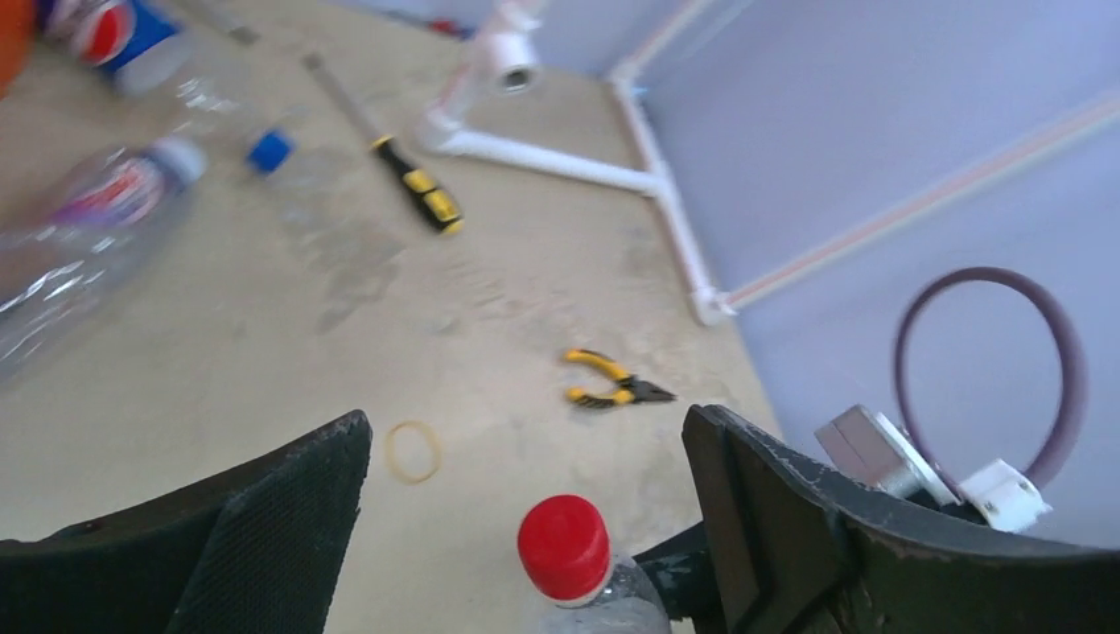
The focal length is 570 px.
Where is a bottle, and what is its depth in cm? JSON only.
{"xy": [75, 250], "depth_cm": 31.9}
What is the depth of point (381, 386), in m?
0.429
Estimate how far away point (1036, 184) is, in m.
0.610
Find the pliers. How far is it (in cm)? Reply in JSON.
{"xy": [635, 390], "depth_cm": 60.0}
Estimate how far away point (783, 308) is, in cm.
82.7
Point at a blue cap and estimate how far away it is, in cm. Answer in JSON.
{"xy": [270, 152], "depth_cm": 41.3}
